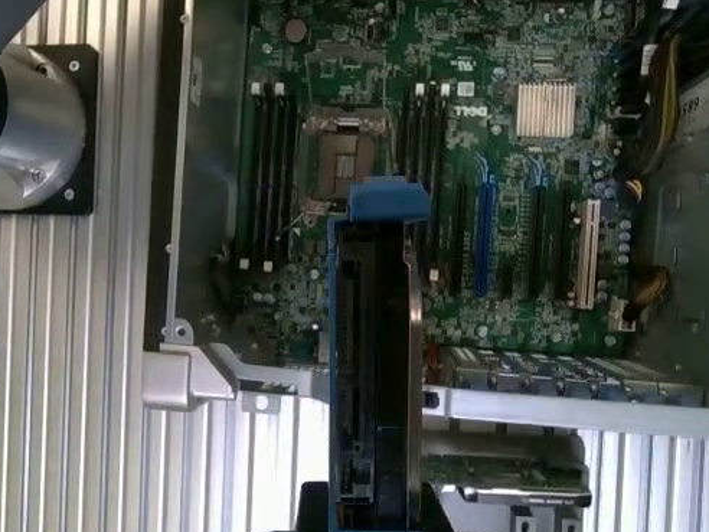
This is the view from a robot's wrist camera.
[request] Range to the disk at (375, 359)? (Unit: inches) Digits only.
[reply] 4.8
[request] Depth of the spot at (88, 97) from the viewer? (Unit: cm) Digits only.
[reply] 51.6
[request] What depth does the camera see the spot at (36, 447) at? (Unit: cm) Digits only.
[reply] 51.6
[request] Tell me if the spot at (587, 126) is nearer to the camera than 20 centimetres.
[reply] no
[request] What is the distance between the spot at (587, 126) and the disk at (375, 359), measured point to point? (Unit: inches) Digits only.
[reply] 16.4
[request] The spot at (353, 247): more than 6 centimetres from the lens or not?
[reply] yes
